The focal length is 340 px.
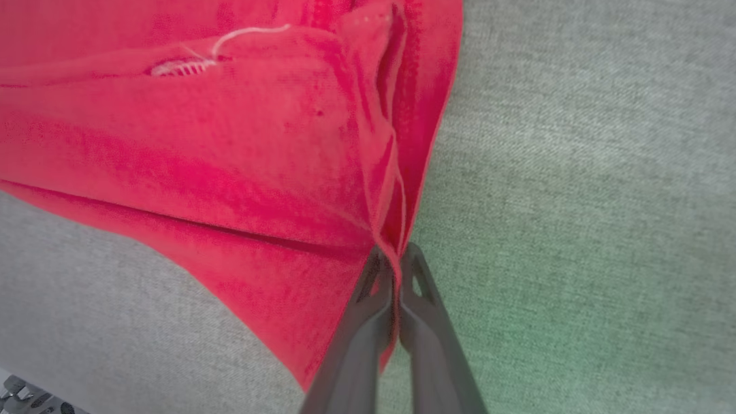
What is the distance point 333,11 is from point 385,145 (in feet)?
0.150

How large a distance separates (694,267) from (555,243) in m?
0.038

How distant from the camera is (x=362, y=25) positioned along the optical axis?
0.095 meters

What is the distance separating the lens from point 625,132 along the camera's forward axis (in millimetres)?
93

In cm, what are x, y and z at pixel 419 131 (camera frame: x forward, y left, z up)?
(10.3, -1.6, 2.3)

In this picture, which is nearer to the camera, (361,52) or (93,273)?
(361,52)

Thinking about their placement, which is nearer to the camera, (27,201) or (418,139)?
(418,139)

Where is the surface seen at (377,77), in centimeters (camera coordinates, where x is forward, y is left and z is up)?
(9.7, -0.3, 3.7)

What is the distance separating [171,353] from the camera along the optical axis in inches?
5.71

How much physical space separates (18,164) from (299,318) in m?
0.131

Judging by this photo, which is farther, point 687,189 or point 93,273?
point 93,273

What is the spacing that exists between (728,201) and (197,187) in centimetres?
16.6

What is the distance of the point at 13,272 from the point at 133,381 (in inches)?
2.94

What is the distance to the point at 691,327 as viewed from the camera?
0.297 ft

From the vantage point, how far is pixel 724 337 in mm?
88

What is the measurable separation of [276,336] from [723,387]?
0.141 metres

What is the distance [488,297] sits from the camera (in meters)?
0.105

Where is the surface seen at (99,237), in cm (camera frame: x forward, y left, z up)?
(14.3, 10.9, -1.3)

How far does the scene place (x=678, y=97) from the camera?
89mm

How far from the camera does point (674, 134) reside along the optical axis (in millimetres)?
90

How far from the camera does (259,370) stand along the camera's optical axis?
136mm
